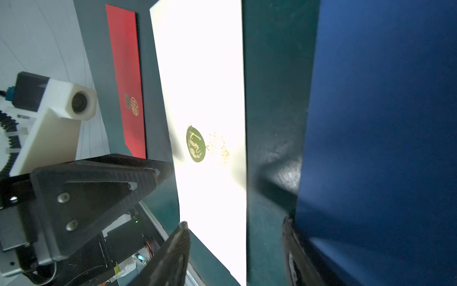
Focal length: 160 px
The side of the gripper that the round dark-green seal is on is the left.
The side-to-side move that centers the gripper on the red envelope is 14.2 cm to the left.
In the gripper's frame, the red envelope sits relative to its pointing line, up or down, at 12.7 cm up.
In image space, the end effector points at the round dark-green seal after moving up.
